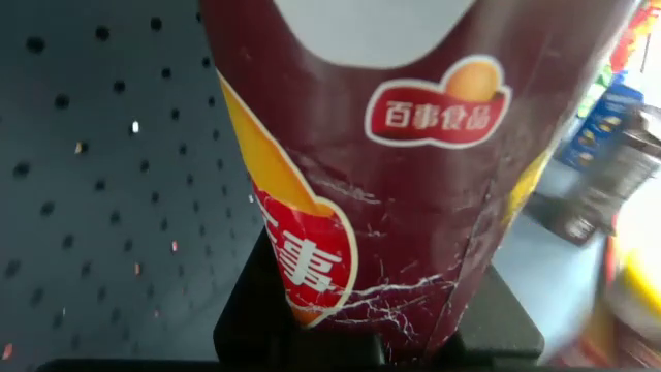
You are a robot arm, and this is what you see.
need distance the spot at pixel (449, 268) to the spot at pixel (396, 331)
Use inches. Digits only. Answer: 0.7
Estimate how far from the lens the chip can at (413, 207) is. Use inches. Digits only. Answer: 1.9
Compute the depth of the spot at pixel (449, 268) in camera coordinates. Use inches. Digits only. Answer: 2.2
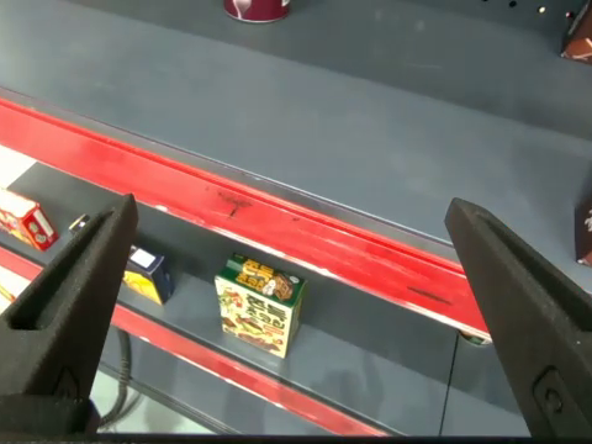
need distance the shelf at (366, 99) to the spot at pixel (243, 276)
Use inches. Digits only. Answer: 11.3
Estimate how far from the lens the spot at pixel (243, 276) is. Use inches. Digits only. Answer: 21.0
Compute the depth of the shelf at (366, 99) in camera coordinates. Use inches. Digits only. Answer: 13.4
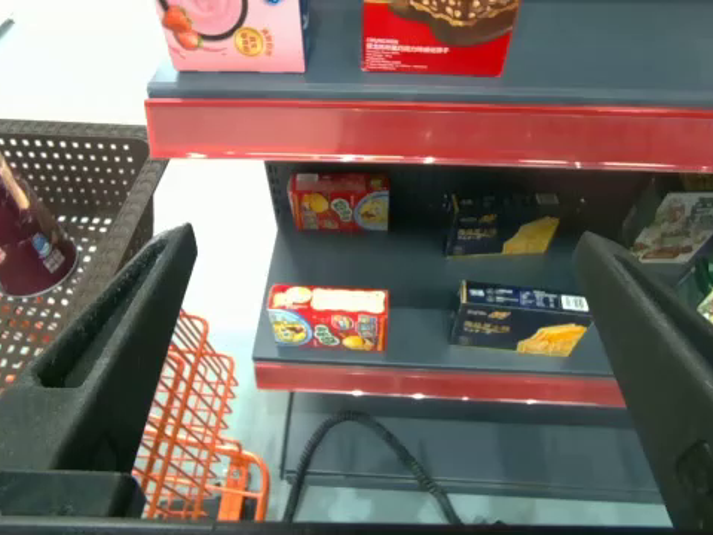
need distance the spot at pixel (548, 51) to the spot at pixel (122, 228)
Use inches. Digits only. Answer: 12.2
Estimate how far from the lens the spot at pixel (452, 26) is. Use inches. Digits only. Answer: 11.5
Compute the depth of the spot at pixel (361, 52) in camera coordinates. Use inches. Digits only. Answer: 12.7
